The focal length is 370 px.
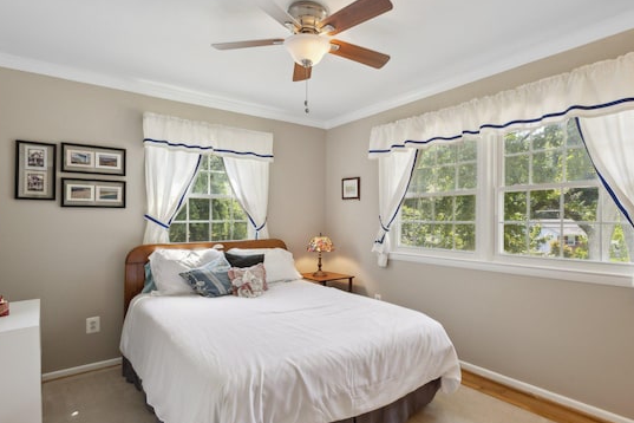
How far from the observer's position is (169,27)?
252cm

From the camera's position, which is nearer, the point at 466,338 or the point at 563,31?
the point at 563,31

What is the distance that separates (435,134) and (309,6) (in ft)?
5.45

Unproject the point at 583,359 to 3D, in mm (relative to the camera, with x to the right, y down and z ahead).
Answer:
(1798, 998, 2331)

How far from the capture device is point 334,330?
2149 millimetres

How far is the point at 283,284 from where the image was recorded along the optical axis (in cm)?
354

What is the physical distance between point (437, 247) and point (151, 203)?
271cm

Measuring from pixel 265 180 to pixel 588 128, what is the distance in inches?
119

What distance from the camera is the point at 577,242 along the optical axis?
2.45 metres

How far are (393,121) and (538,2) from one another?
1.80 metres

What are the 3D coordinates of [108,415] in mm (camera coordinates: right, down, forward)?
(-1384, 1360, 2515)

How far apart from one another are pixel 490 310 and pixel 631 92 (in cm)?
177

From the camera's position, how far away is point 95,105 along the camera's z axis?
10.9 feet

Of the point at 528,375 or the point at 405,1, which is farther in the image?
the point at 528,375

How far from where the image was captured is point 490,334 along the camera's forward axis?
288cm

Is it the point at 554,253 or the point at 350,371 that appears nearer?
the point at 350,371

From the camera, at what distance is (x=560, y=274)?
8.08 ft

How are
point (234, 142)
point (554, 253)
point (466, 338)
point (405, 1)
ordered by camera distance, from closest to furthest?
point (405, 1)
point (554, 253)
point (466, 338)
point (234, 142)

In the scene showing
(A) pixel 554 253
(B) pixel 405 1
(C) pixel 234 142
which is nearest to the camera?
(B) pixel 405 1

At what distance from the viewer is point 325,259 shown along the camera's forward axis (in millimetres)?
4657

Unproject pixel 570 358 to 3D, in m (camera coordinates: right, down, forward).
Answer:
(1.75, 1.01, 2.39)

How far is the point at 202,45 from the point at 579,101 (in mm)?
2631

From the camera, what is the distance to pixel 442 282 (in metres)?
3.27
